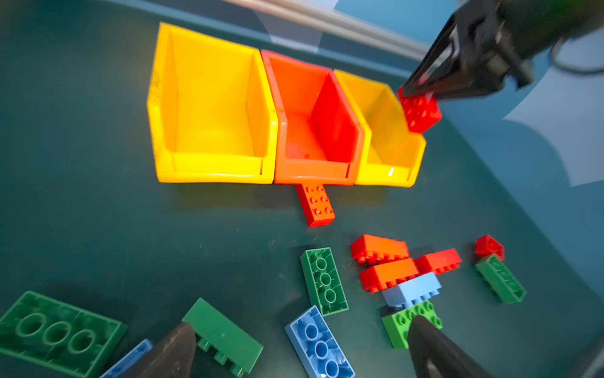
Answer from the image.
1. If the green lego at pixel (504, 284) were in the middle of the frame, which direction, right or left, would the camera turn to put the green brick at pixel (324, 284) there instead?
Options: right | left
left
2. If you slide a card upward over the picture from the bottom, which of the blue brick at pixel (324, 360) or the green brick at pixel (324, 284) disappears sooner?
Options: the blue brick | the green brick
the blue brick
3. If this photo were printed on thin paper and viewed through the back against a light, would the green lego at pixel (504, 284) appear to the left or right of the blue brick at pixel (324, 360)?
Options: right | left
left
4. Plotting raw top-origin pixel (x, y) centers on a standard y-up chart, which point sits nearer the chart's top, the green lego at pixel (504, 284) or the blue brick at pixel (324, 360)?
Options: the blue brick | the green lego
the blue brick
